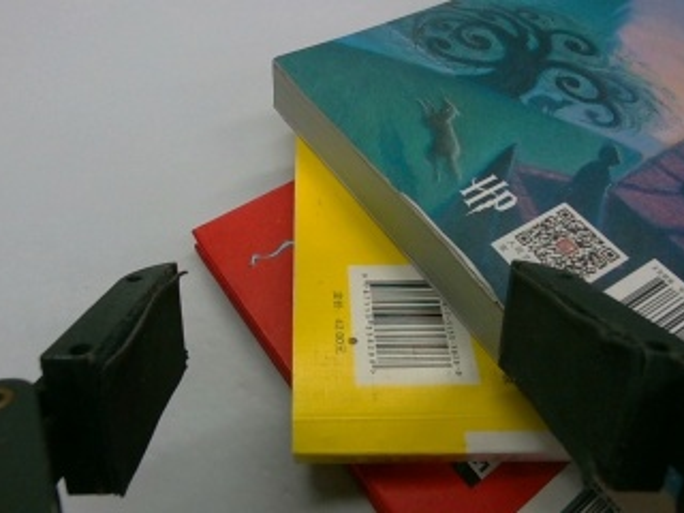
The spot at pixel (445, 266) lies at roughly 12.4 centimetres from the camera.
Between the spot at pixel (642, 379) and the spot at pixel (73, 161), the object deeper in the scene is the spot at pixel (73, 161).
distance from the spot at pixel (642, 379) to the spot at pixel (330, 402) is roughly 6.5 centimetres
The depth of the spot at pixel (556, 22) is 18.8 centimetres.
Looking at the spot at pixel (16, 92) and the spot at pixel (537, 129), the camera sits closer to the spot at pixel (537, 129).
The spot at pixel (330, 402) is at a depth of 11.0 centimetres.
